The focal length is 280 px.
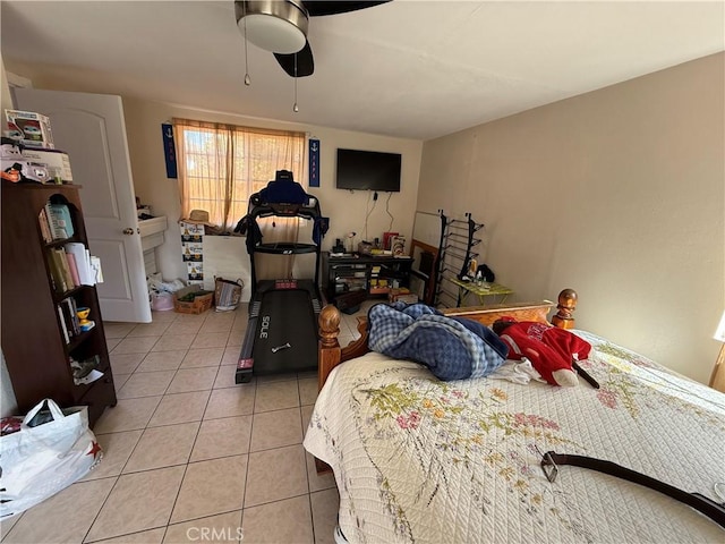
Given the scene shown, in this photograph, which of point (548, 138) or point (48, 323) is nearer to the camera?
point (48, 323)

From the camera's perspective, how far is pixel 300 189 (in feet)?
10.9

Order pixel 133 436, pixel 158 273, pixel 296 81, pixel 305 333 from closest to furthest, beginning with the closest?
pixel 133 436 < pixel 296 81 < pixel 305 333 < pixel 158 273

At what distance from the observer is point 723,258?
4.75ft

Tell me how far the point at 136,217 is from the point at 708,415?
3852 mm

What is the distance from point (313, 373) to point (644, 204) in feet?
8.31

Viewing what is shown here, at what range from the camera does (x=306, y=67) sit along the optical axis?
1.69m

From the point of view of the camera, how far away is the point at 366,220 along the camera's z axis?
14.0 ft

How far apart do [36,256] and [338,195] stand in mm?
3120

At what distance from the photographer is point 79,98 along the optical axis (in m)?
2.29

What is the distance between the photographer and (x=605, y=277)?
6.40 feet

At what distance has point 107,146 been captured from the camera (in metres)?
2.40

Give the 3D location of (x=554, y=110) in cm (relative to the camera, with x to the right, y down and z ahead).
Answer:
(155, -130, 229)

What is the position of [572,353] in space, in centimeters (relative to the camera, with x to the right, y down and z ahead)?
(107, 41, 144)

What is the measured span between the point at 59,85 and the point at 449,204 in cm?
410

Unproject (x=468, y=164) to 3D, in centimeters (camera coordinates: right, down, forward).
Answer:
(122, -124, 329)

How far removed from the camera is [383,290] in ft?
12.8

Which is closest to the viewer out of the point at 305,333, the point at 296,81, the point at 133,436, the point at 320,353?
the point at 320,353

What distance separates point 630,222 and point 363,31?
197cm

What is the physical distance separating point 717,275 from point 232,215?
4.17 meters

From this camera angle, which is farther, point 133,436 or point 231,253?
point 231,253

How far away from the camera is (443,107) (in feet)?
8.55

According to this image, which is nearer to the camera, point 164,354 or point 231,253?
point 164,354
